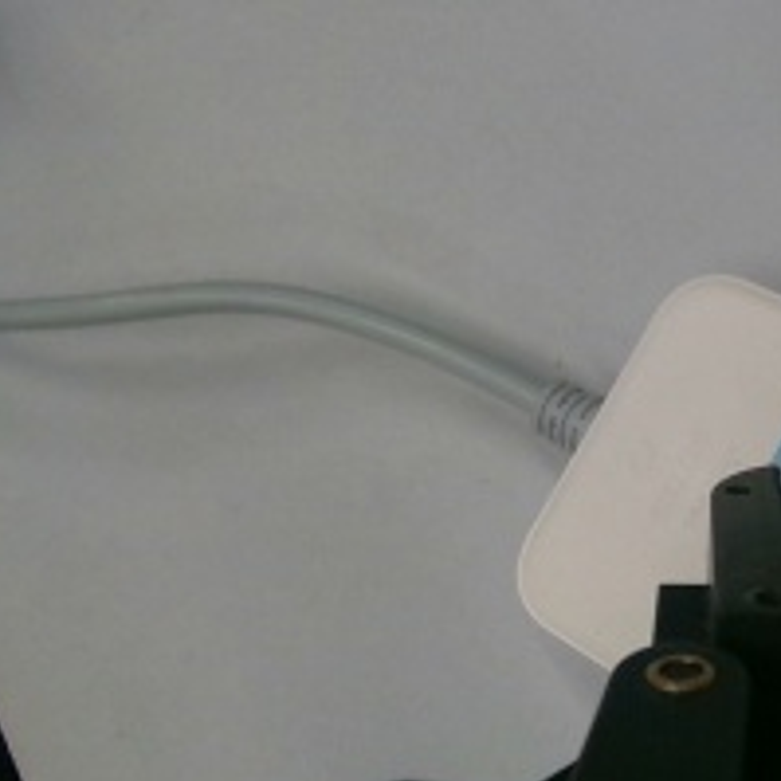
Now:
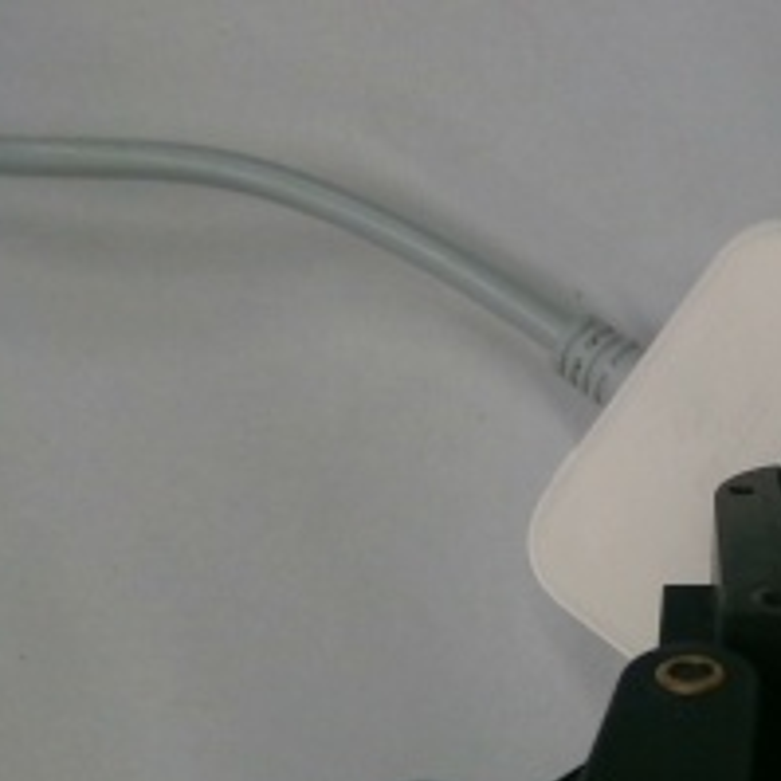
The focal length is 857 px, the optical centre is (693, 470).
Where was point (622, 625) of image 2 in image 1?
[601, 641]
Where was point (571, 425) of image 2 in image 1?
[562, 479]
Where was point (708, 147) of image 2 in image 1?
[659, 221]
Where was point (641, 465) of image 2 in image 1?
[607, 500]
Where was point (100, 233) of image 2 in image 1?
[162, 365]
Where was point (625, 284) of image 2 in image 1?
[598, 349]
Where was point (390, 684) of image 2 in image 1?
[425, 727]
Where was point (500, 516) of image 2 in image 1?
[508, 566]
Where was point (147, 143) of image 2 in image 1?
[195, 284]
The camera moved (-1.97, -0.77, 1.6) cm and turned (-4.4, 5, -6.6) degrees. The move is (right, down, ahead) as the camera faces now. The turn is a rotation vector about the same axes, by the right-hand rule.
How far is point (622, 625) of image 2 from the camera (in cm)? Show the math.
Match in image 1: (601, 641)
Lens distortion: small
With the camera's turn undone = (601, 641) rotated by (4.4, -5, 6.6) degrees = (511, 560)
Shift in x = 511 - 622 = -111 px
Pixels from centre = 511 - 693 = -182 px
Depth = (focal length * move right - pixels from centre * move ahead) / shift = (857 * (-1.97) - (-182) * 1.6) / (-111) = (-1688.29 - (-291.2)) / (-111) = -1397.09 / (-111) = 12.6 cm
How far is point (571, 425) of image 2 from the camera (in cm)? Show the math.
Match in image 1: (562, 479)
Lens distortion: small
With the camera's turn undone = (562, 479) rotated by (4.4, -5, 6.6) degrees = (488, 393)
Shift in x = 488 - 571 = -83 px
Pixels from centre = 488 - 693 = -205 px
Depth = (focal length * move right - pixels from centre * move ahead) / shift = (857 * (-1.97) - (-205) * 1.6) / (-83) = (-1688.29 - (-328)) / (-83) = -1360.29 / (-83) = 16.4 cm
